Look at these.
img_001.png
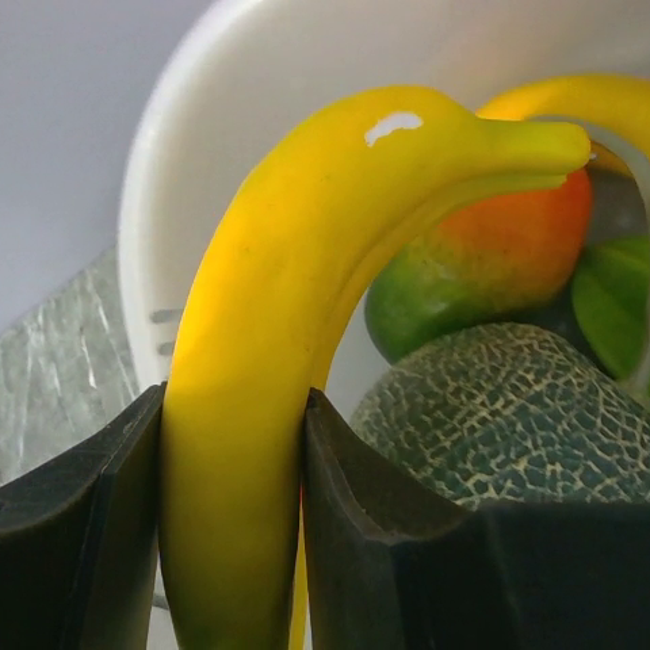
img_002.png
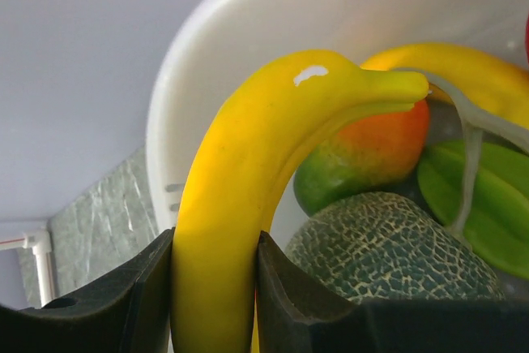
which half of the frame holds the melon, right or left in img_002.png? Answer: right
